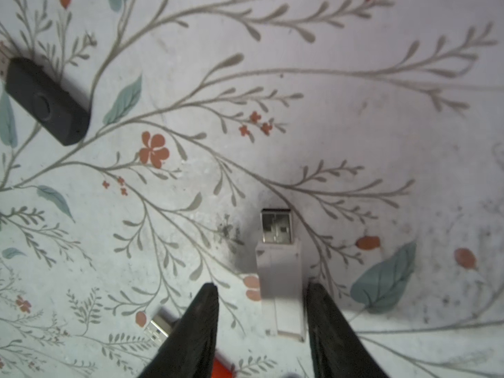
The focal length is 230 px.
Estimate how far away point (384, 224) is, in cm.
8.3
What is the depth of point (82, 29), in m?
0.097
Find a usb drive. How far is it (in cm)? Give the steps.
Position in the image: (30, 87)
Opposite edges: (24, 108), (51, 79)
Apparent size = √((51 − 24)² + (108 − 79)²) = 40 px
True size ≈ 1.8 cm
Distance = focal length × true size ÷ apparent size = 230 × 1.8 ÷ 40 = 10.3 cm
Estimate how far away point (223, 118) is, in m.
0.090
